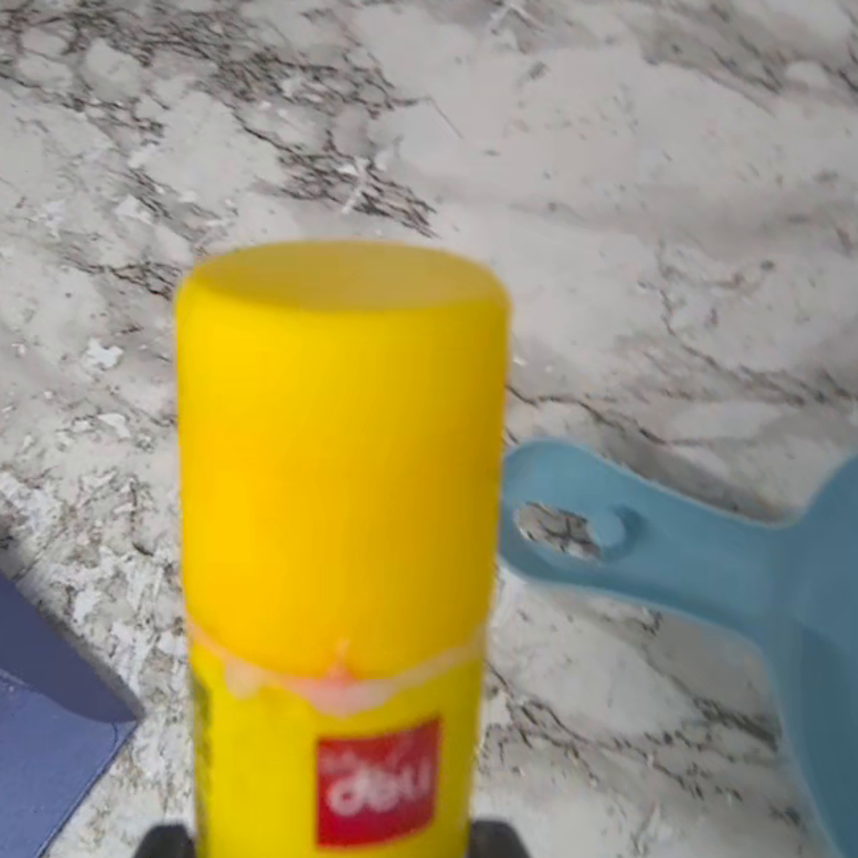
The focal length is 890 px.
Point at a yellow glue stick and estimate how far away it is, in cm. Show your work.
Pixel: (347, 622)
Edges: (195, 709), (478, 709)
Size in pixels = 478 − 195 = 283 px
Physical size ≈ 2.0 cm
Distance = focal length × physical size / size in pixels = 890 × 2.0 / 283 = 6.3 cm
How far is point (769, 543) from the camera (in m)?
0.226
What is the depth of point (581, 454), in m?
0.236
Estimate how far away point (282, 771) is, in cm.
6.2
